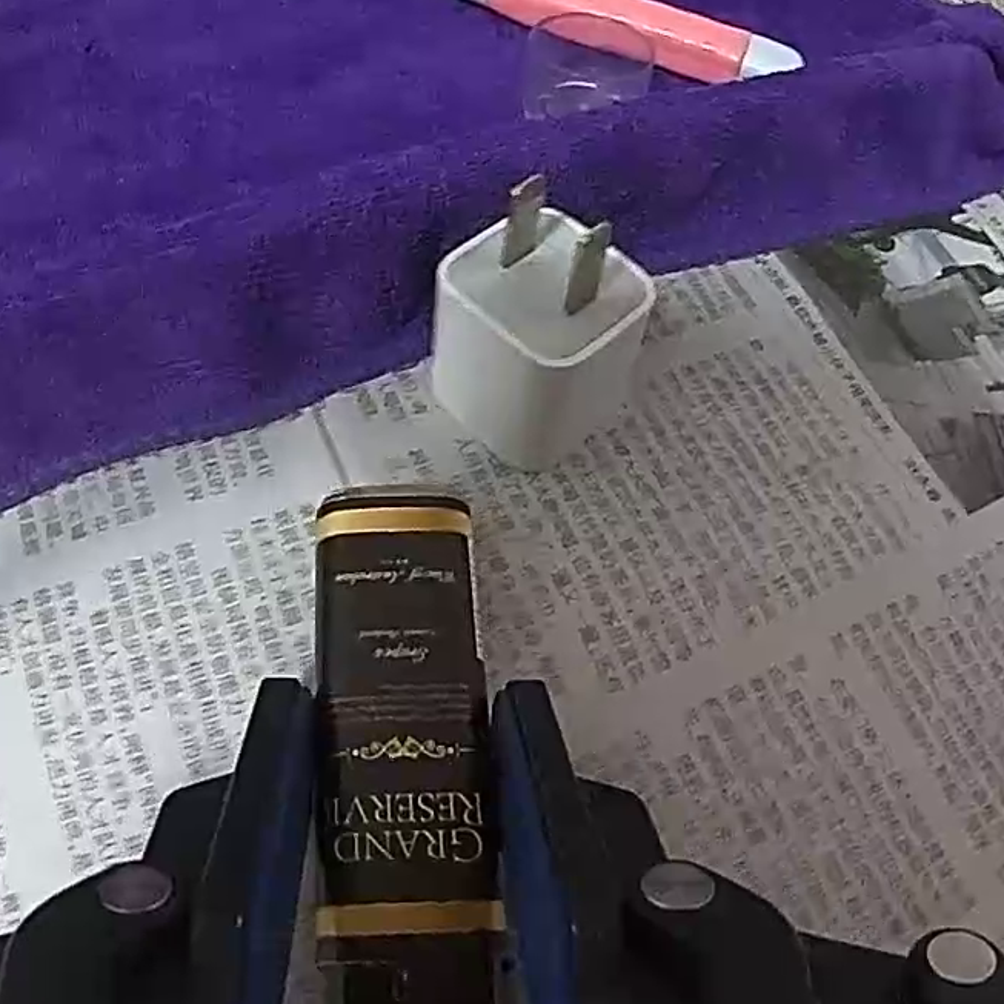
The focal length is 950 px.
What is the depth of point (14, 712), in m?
0.129
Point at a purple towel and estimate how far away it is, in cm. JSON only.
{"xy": [222, 166], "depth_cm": 18.4}
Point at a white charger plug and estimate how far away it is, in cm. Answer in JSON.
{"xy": [537, 312], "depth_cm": 13.3}
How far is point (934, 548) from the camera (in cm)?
14.2
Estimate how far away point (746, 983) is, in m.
0.065
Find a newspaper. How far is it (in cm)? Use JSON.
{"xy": [964, 577], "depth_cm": 13.8}
